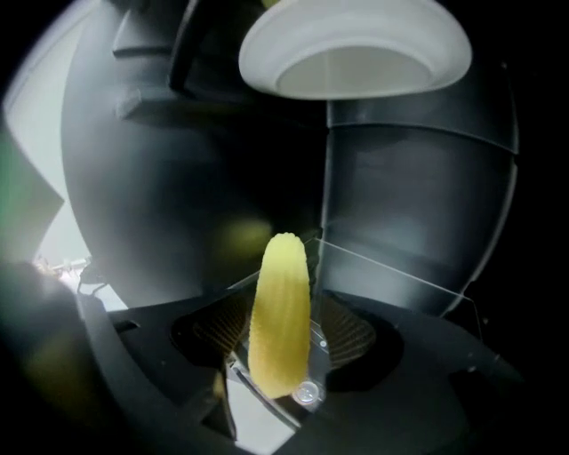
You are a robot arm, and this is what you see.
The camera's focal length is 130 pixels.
**Question:** Need the closer of pixel (x=187, y=150) and pixel (x=268, y=222) to the camera. Reply in plain English.
**Answer:** From the camera's viewpoint, the closer of pixel (x=187, y=150) and pixel (x=268, y=222) is pixel (x=187, y=150).

**Question:** Work out how far pixel (x=229, y=264) is from the camera's viewpoint. Report lengths in cm. Round it. Reply in plain English.
**Answer:** The depth of pixel (x=229, y=264) is 15 cm.

**Question:** Would pixel (x=364, y=291) be more than 40 cm from the camera in this shot?
**Answer:** No

**Question:** How far into the scene is pixel (x=252, y=221), counting from the camera, in cm? Round it. Reply in plain English.
**Answer:** From where the picture was taken, pixel (x=252, y=221) is about 16 cm away.

**Question:** How far back from the lens is pixel (x=239, y=229), in cm? Round it. Reply in plain English.
**Answer:** Looking through the camera, pixel (x=239, y=229) is about 15 cm away.

**Question:** Give me the depth of pixel (x=357, y=194). Report lengths in cm. Round it. Reply in plain English.
**Answer:** Measured from the camera, pixel (x=357, y=194) is 20 cm away.

